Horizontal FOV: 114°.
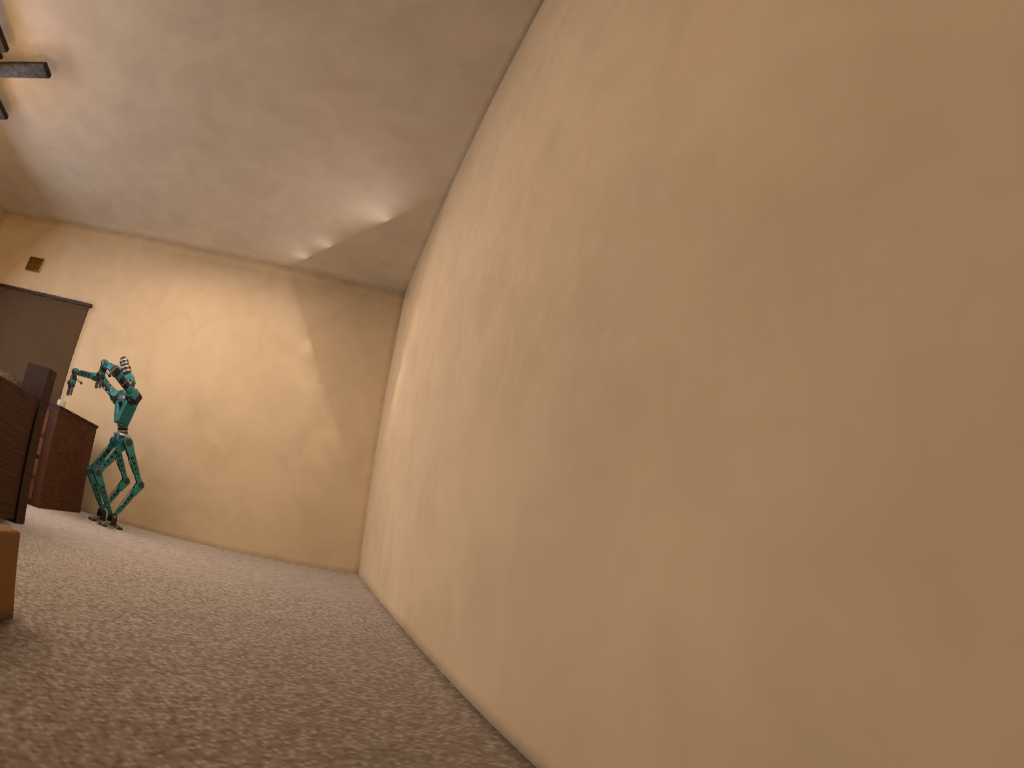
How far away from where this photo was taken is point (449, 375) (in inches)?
85.10

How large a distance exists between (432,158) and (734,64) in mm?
3171

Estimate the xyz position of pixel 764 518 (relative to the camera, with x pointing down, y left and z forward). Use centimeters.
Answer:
(13.9, -26.1, 47.5)

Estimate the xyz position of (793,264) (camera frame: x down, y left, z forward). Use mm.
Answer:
(-132, -312, 500)

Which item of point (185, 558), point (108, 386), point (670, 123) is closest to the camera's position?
point (670, 123)

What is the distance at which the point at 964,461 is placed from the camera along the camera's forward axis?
11.03 inches

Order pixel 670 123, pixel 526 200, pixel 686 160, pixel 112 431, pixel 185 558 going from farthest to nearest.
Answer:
1. pixel 112 431
2. pixel 185 558
3. pixel 526 200
4. pixel 670 123
5. pixel 686 160

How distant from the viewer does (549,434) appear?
1.049 m

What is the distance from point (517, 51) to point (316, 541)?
437.1cm

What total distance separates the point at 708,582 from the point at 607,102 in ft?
3.526

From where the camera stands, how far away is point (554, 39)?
5.725 feet

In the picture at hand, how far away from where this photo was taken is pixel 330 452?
4786mm

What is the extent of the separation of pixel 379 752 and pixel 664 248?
100.2 cm

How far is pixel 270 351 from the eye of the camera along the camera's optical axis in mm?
4814

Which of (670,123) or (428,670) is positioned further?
(428,670)

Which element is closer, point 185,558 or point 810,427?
point 810,427

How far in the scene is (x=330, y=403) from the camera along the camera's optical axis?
4.913 m

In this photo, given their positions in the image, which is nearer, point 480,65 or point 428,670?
point 428,670

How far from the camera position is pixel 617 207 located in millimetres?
954

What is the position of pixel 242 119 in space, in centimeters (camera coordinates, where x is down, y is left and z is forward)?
(-192.2, 195.8, 303.5)

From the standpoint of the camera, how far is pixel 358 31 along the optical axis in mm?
2383

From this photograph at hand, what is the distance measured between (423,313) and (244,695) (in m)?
2.888

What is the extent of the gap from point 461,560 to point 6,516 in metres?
2.547
